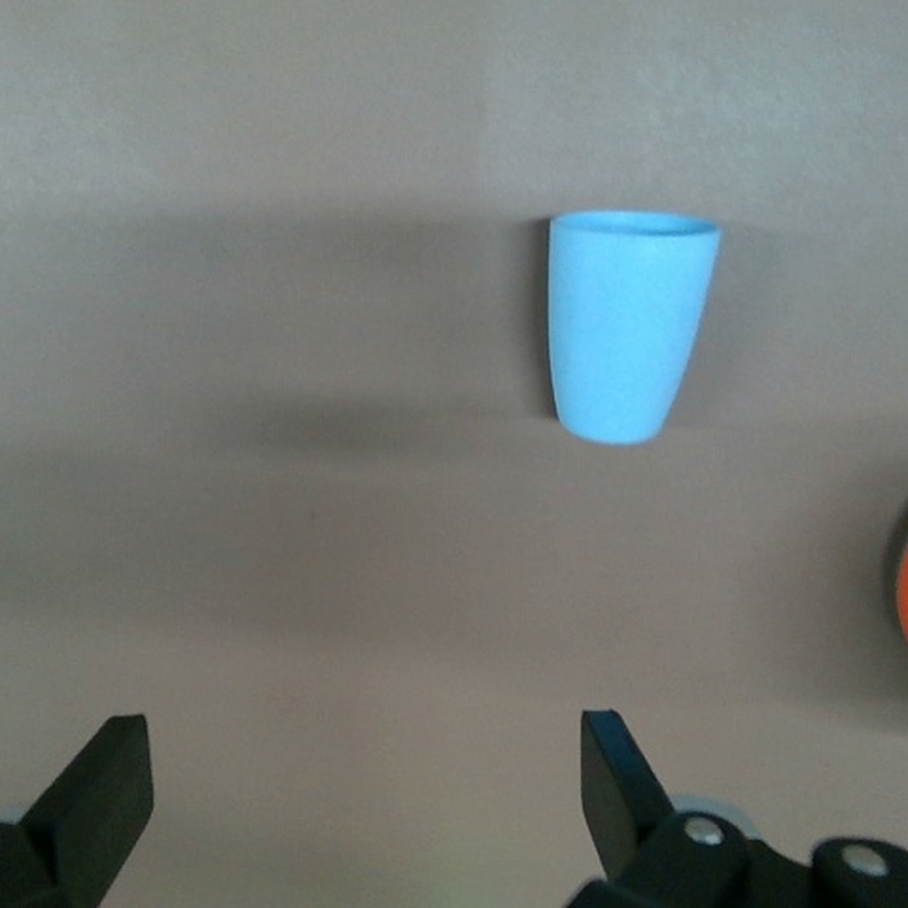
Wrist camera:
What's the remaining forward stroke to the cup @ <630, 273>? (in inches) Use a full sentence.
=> Ignoring sideways offset, the cup @ <630, 273> is ahead of the fingertips along the gripper's pointing direction by 6.6 inches.
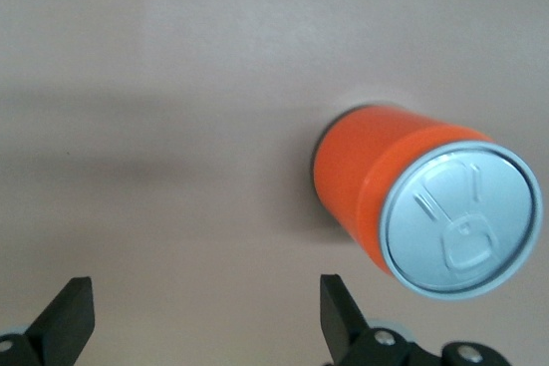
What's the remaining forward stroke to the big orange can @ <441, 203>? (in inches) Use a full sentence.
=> Ignoring sideways offset, the big orange can @ <441, 203> is ahead of the fingertips along the gripper's pointing direction by 7.7 inches.
